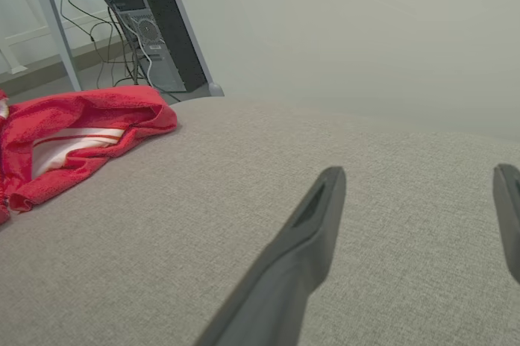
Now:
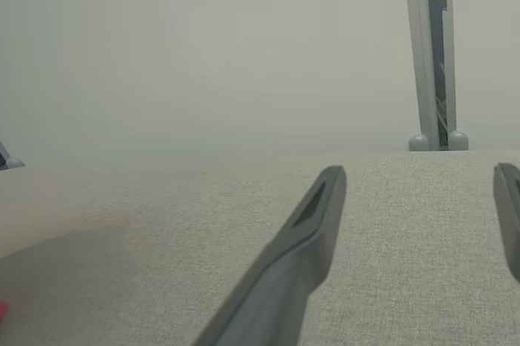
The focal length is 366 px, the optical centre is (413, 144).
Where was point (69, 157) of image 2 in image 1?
[260, 92]
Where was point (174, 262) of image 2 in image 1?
[398, 271]
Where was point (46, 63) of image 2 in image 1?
[256, 0]
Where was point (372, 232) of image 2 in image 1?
out of view
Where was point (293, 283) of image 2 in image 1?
on the gripper
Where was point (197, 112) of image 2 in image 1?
[380, 70]
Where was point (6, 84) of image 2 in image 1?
[220, 16]
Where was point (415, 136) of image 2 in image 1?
out of view
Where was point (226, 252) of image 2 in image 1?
[463, 278]
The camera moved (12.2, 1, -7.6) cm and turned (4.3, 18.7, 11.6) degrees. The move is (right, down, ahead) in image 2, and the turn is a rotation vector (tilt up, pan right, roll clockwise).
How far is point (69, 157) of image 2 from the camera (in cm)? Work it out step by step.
Same point in image 1: (260, 92)
Lens distortion: too large to triangulate
Depth by eye ≈ 80.4 cm
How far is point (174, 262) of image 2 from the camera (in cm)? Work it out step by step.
Same point in image 1: (398, 271)
Lens distortion: small
Without the rotation = (398, 271) rotated by (-4.3, -18.7, -11.6) degrees = (303, 325)
Shift in x = 303 - 174 = 129 px
Pixels from centre = 303 - 413 = -110 px
Depth = (focal length · move right - pixels from centre · move ahead) / shift = (366 · 12.2 - (-110) · (-7.6)) / 129 = (4465.2 - 836) / 129 = 3629.2 / 129 = 28.1 cm
